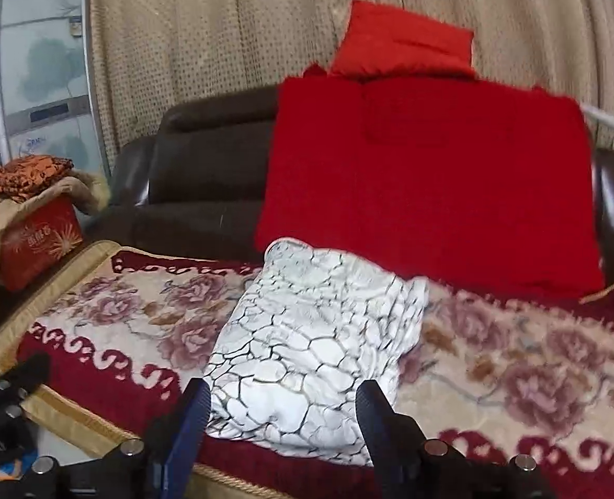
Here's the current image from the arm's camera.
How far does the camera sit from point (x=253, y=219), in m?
0.790 m
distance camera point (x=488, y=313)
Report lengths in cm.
51.2 cm
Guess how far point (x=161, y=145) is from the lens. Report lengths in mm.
977 mm
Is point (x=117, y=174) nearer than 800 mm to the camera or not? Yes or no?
No
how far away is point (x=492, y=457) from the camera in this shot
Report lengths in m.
0.258 m
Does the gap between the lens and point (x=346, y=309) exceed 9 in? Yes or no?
Yes
